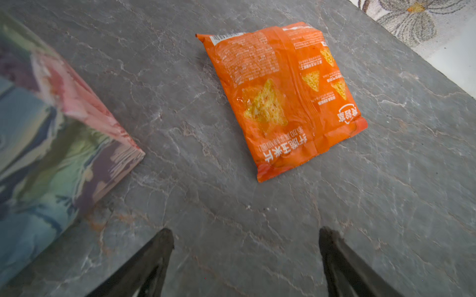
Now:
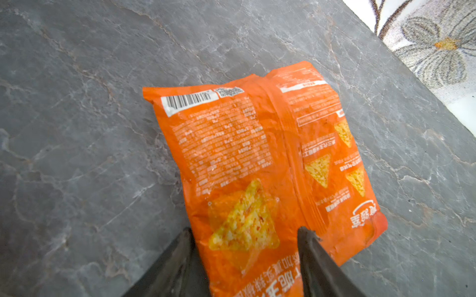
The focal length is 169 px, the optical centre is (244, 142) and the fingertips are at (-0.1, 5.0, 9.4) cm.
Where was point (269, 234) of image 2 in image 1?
[280, 116]
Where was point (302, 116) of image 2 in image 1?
[297, 42]
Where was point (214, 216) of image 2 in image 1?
[246, 98]
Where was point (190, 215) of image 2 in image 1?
[231, 99]
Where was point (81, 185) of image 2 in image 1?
[164, 89]
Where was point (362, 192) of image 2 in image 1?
[344, 96]
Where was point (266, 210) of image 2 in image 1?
[277, 100]
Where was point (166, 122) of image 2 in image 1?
[213, 49]
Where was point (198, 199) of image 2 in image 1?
[235, 89]
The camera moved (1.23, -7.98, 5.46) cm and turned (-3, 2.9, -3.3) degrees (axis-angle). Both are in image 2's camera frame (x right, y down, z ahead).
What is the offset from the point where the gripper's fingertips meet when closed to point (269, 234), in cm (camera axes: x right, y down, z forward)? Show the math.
In image 1: (280, 116)
Lens distortion: small
Corrected for the turn = (280, 116) rotated by (3, -2.9, 3.3) degrees = (273, 109)
Parallax in y = 109 - 234 = -125 px
Pixels from centre = 109 - 142 = -33 px
Depth = (focal length * move down - pixels from centre * move ahead) / parallax = (169 * (-7.98) - (-33) * 5.46) / (-125) = (-1348.62 - (-180.18)) / (-125) = -1168.44 / (-125) = 9.3 cm
Right of the camera ≈ 1.4 cm
Down from the camera ≈ 4.8 cm
Offset = (right, down, depth) - fingertips = (1.4, 4.8, 9.3) - (-0.1, 5.0, 9.4) = (1.5, -0.2, -0.1) cm
Between the fingers? yes
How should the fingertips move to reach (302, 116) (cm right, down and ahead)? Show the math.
In image 1: (297, 42)
Lens distortion: small, but non-square pixels can throw off triangulation
Estimated depth ≈ 10.6 cm
Right of the camera = (x - centre x) * depth / focal length = (302 - 244) * 10.6 / 169 = 3.6 cm
Down from the camera = (y - centre y) * depth / focal length = (116 - 142) * 10.6 / 169 = -1.6 cm
Offset = (right, down, depth) - fingertips = (3.6, -1.6, 10.6) - (-0.1, 5.0, 9.4) = (3.7, -6.6, 1.2) cm
Between the fingers? no
